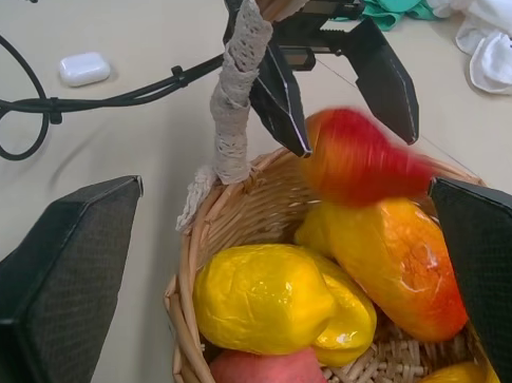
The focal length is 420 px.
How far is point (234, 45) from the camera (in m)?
0.16
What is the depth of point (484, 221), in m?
0.08
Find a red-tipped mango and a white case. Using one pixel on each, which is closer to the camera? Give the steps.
Red-tipped mango: pixel (362, 161), depth ~ 20.0 cm
White case: pixel (83, 66), depth ~ 42.7 cm
Comparison: 20.0 < 42.7
Closer: red-tipped mango
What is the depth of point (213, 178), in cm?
23.6
